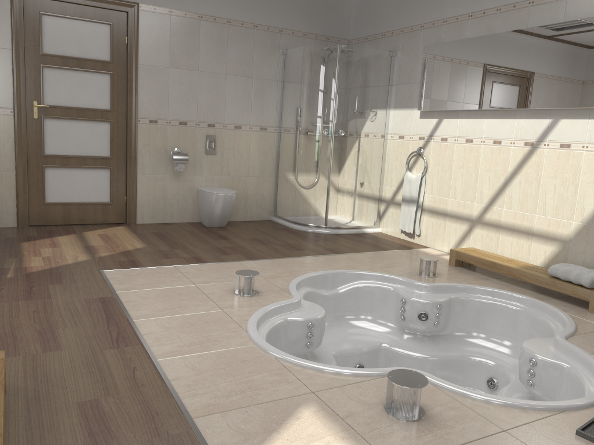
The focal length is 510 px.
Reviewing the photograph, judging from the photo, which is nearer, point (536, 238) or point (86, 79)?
point (536, 238)

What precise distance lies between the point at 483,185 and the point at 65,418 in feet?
12.1

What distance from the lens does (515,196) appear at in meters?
4.11

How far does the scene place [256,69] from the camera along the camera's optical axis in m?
5.57

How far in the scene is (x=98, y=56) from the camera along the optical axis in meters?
4.83

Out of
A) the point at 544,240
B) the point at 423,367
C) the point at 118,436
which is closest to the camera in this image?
the point at 118,436

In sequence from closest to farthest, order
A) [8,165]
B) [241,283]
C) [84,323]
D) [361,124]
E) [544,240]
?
1. [84,323]
2. [241,283]
3. [544,240]
4. [8,165]
5. [361,124]

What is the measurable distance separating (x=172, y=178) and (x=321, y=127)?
162 centimetres

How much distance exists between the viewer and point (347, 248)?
15.5 ft

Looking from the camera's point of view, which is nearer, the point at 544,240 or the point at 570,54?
the point at 570,54

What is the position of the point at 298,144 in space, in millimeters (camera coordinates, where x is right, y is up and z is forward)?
(15, 825, 5442)

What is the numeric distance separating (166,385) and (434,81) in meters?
3.80

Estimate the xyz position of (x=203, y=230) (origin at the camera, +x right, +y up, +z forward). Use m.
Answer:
(-0.92, -0.08, 5.10)

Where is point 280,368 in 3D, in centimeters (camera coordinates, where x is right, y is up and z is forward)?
(-7, -63, 222)

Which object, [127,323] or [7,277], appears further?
[7,277]

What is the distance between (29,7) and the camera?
4.48 m

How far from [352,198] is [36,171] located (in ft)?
10.0

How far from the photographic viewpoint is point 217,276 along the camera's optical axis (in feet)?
11.7

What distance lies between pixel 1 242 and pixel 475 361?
371 centimetres

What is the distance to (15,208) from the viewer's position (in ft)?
15.4

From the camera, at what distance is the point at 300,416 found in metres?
1.85

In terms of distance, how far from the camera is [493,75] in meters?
4.17

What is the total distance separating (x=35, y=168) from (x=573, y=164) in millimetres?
4510
